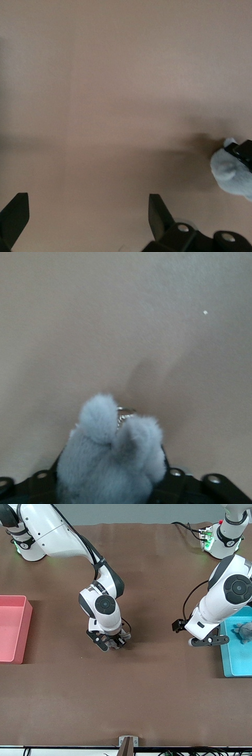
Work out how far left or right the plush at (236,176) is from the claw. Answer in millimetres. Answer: Right 236 mm.
